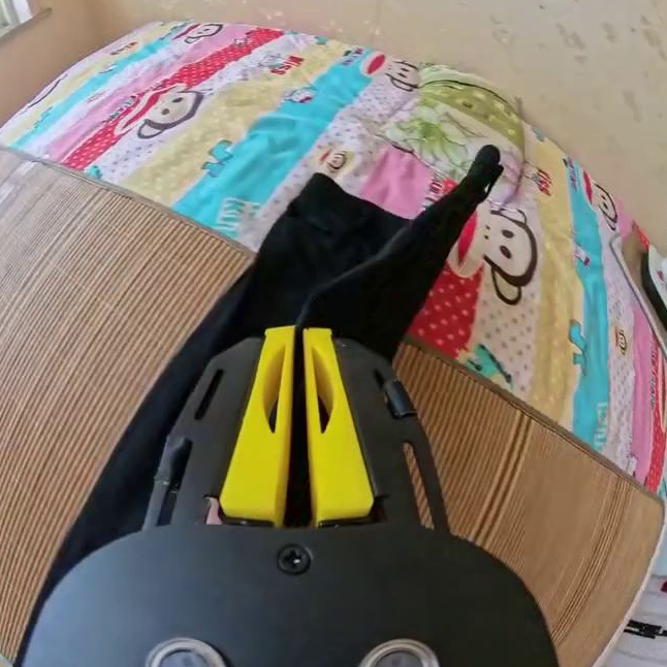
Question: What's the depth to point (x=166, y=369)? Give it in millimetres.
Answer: It's about 266 millimetres away.

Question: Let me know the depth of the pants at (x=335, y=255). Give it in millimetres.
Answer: The camera is 332 millimetres from the pants at (x=335, y=255).

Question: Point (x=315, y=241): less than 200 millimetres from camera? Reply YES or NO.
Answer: NO.

